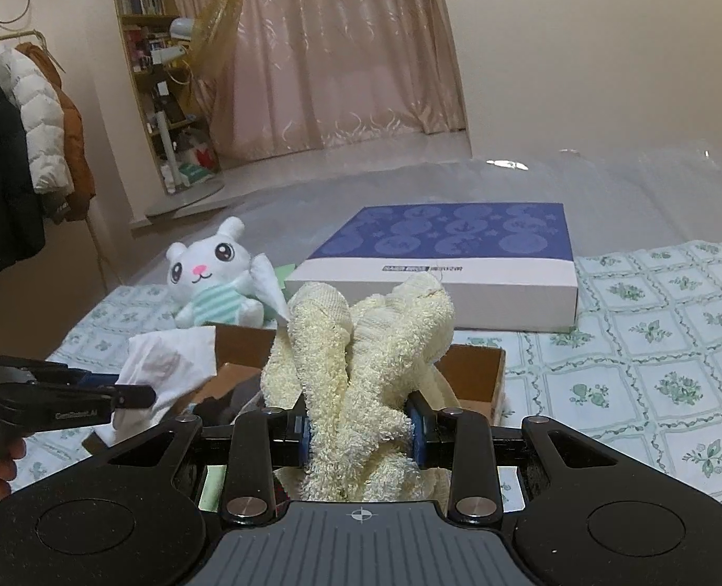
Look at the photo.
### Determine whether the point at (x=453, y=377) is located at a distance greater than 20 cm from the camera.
Yes

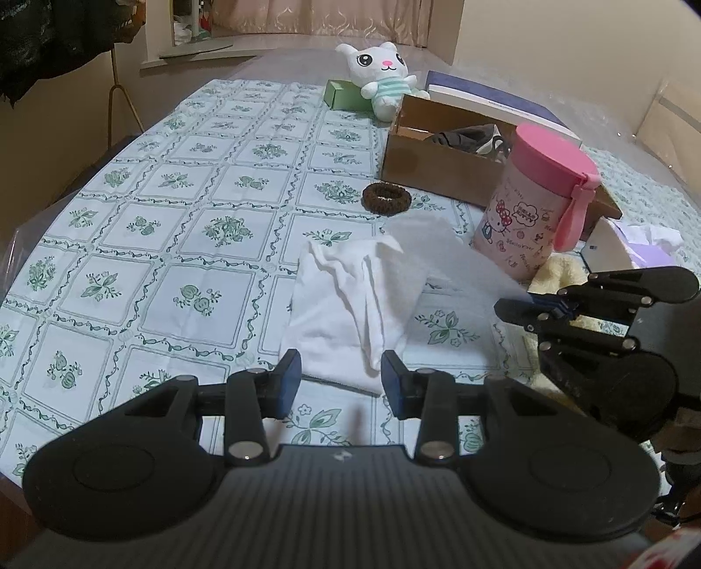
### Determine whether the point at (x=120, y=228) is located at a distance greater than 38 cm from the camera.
No

